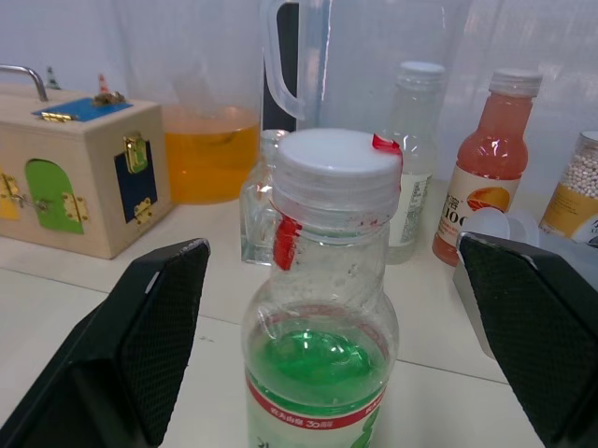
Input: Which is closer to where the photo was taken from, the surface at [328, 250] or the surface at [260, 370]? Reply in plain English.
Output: The surface at [328, 250] is closest.
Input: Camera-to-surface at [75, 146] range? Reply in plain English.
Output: Around 12.2in.
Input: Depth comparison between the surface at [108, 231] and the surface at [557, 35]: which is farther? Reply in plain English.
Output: The surface at [557, 35] is more distant.
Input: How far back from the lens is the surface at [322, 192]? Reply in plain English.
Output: Depth: 3.8in.
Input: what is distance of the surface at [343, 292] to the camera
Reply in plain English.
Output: I'd say 4.7in.
